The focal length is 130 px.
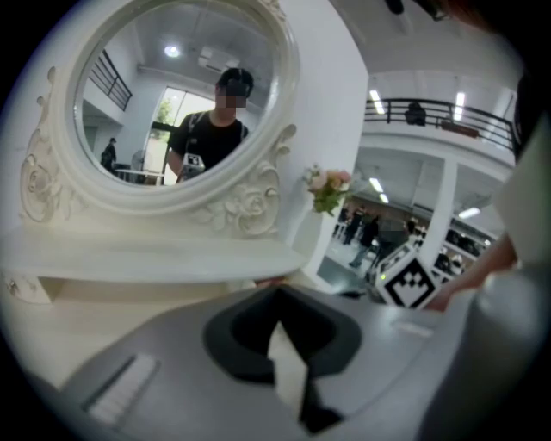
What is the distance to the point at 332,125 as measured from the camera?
435mm

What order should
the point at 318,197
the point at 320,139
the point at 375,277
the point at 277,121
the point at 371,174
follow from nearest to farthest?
the point at 375,277 < the point at 277,121 < the point at 318,197 < the point at 320,139 < the point at 371,174

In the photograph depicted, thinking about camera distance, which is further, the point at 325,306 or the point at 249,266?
the point at 249,266

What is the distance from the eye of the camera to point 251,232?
33.6 centimetres

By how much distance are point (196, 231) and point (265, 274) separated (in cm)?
17.3

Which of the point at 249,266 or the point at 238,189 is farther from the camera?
the point at 238,189

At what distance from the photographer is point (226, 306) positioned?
0.207 feet

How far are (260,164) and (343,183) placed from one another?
0.723 ft

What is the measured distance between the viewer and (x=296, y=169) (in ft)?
1.311

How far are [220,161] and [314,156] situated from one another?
33.1cm

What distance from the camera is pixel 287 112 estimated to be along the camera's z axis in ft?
0.864

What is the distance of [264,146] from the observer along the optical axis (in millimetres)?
266

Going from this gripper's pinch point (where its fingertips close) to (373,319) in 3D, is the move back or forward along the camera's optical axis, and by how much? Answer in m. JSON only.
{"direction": "back", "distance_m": 0.067}

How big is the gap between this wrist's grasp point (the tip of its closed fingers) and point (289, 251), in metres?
0.244

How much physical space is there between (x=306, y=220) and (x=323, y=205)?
0.203 ft

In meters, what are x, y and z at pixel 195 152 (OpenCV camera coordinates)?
(-0.167, -0.141, 0.225)

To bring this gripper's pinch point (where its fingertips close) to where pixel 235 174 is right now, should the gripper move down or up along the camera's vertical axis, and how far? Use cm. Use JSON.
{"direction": "up", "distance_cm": 14.8}

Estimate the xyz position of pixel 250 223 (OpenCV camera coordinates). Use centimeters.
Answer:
(-6.8, 0.9, 32.1)

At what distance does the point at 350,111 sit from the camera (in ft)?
1.584

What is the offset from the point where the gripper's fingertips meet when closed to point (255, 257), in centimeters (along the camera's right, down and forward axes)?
(-5.5, 2.7, 16.5)

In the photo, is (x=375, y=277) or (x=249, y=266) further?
(x=249, y=266)

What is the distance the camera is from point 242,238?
32.7 centimetres

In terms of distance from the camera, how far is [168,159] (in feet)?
0.647

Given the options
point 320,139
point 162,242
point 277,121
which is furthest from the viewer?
point 320,139

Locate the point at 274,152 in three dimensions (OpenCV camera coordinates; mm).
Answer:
(-7, -165, 294)

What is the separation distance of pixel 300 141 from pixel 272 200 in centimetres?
21.4

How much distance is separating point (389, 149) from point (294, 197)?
2.699 meters
